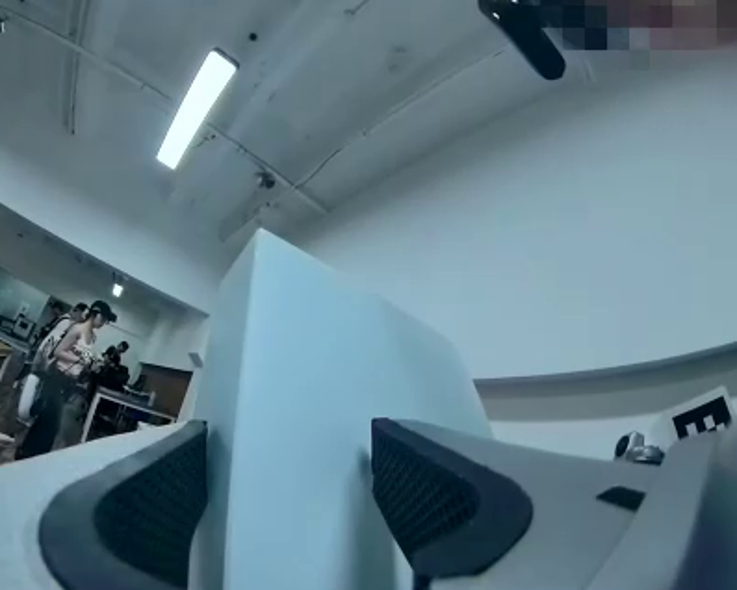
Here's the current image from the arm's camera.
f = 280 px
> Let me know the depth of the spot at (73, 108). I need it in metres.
~1.56 metres
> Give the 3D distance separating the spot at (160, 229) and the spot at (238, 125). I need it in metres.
~1.75 metres
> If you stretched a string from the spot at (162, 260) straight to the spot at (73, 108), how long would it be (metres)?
~2.13 metres
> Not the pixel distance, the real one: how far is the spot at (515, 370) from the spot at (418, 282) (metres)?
~0.69 metres
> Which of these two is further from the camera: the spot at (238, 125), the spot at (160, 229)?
the spot at (160, 229)
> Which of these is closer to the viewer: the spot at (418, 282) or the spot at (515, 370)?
the spot at (515, 370)
